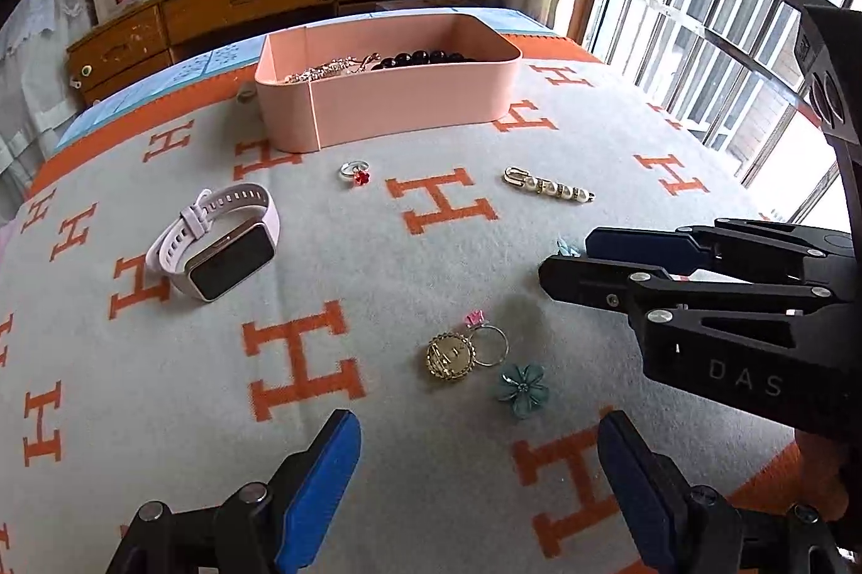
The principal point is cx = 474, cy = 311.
Q: Relative to the camera, where is the small blue petal-shaped flower charm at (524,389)? Axes are x right, y down, z forward; units are cm.
A: 1.9, 2.8, 14.8
